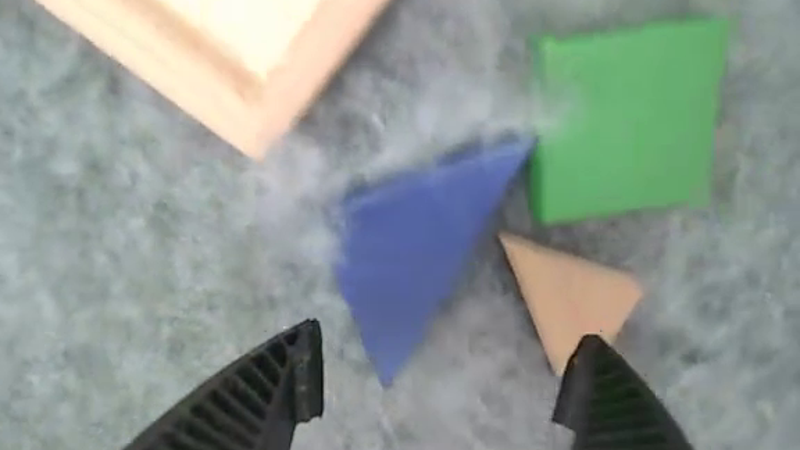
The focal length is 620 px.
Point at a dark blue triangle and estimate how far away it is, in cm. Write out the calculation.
Location: (417, 243)
Edges: (350, 192), (465, 266)
Apparent size = √((465 − 350)² + (266 − 192)²) = 137 px
Actual size ≈ 2.9 cm
Depth = focal length × actual size / apparent size = 620 × 2.9 / 137 = 13.1 cm
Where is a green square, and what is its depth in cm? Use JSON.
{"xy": [628, 118], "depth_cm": 12.1}
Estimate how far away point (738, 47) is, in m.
0.124
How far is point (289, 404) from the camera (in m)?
0.110
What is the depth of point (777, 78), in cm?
12.7
